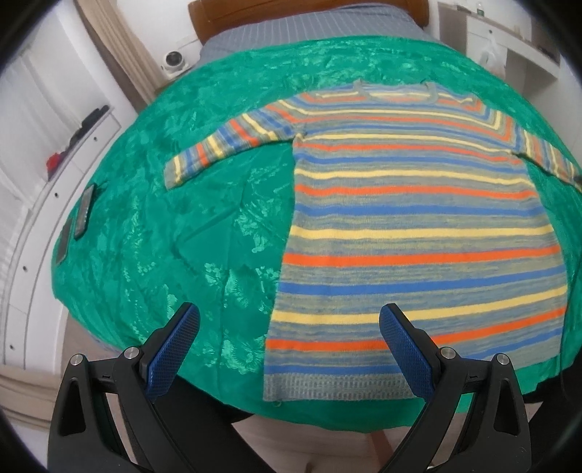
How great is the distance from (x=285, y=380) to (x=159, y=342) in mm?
154

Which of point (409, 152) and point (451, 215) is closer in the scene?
point (451, 215)

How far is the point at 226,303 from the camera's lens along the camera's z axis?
22.2 centimetres

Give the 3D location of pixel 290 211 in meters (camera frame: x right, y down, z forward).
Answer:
(0.003, -0.033, 0.246)

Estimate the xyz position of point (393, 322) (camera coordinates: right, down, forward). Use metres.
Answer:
(0.050, 0.038, 0.092)

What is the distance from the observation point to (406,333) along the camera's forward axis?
7.9cm

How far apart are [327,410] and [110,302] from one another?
0.334 metres

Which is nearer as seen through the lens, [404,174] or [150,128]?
[404,174]

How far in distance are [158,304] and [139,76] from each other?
2.425 m

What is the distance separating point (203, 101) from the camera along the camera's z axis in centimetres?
51.3

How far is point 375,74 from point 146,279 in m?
0.629

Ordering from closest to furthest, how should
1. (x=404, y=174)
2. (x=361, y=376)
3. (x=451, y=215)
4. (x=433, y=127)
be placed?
(x=361, y=376) → (x=451, y=215) → (x=404, y=174) → (x=433, y=127)

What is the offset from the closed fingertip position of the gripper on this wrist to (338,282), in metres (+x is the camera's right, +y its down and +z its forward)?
(0.046, 0.002, 0.070)

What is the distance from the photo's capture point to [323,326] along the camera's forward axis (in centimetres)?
19.1

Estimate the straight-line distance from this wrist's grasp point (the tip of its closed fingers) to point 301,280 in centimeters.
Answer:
7.8

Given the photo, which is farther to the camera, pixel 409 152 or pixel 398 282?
pixel 409 152

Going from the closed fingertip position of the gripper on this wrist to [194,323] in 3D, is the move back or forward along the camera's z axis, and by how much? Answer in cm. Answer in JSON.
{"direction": "back", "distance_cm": 2.8}

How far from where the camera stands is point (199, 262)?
24.8 cm

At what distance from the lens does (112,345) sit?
0.272 meters

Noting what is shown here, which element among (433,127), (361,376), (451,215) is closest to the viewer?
(361,376)

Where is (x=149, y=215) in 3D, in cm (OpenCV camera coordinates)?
(-22.8, -4.2, 31.7)

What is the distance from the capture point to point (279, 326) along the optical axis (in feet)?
0.654

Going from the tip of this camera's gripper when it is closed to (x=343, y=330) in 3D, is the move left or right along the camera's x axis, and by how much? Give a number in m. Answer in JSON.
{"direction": "right", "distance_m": 0.049}

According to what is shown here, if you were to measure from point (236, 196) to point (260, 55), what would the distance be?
33.29 inches

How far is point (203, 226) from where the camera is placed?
27.0cm

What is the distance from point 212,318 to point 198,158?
0.275m

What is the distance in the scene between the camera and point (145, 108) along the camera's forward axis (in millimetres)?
784
